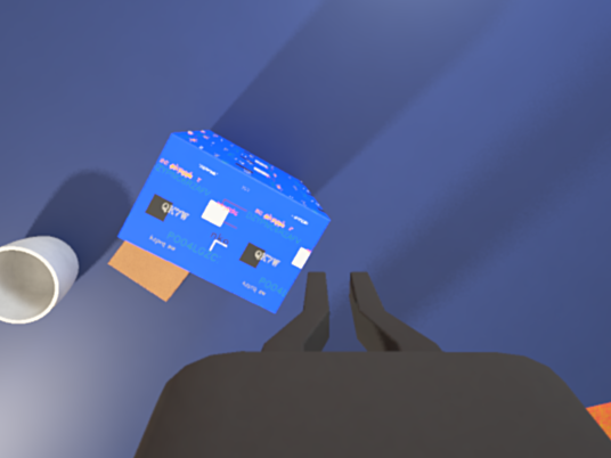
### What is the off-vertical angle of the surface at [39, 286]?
around 90°

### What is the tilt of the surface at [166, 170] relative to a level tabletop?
around 0°

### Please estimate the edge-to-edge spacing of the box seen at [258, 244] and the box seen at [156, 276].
around 7 centimeters

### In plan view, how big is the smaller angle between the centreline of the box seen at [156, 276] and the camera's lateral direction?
around 39°

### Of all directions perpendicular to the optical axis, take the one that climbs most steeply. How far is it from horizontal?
around 16°

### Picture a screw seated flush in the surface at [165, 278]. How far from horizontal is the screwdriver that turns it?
around 90°

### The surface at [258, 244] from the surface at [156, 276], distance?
around 25 centimeters

